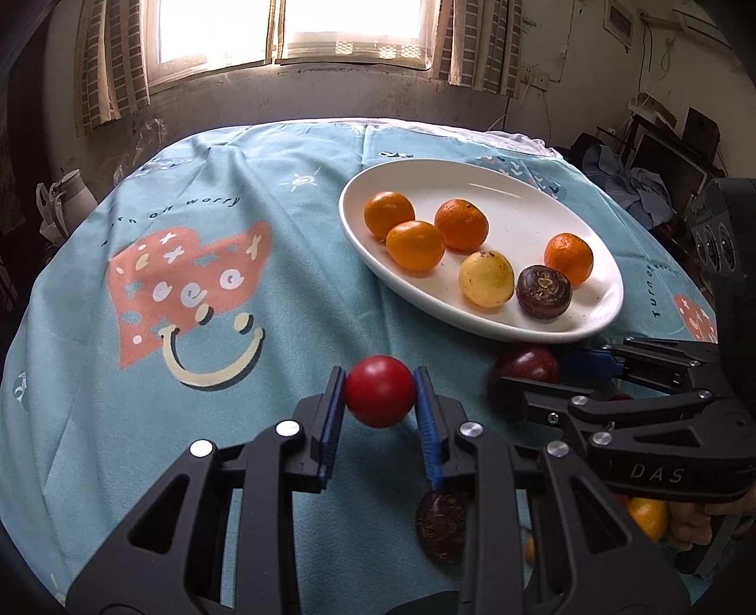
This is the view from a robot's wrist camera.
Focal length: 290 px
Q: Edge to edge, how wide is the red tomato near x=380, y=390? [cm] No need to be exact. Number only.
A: 3
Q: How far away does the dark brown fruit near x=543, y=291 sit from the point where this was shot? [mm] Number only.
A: 172
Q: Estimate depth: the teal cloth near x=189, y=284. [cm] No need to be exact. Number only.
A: 17
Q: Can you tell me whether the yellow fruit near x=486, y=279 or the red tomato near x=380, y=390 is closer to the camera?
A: red tomato
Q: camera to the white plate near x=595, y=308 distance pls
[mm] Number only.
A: 181
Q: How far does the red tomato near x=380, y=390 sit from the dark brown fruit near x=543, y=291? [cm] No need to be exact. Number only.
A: 13
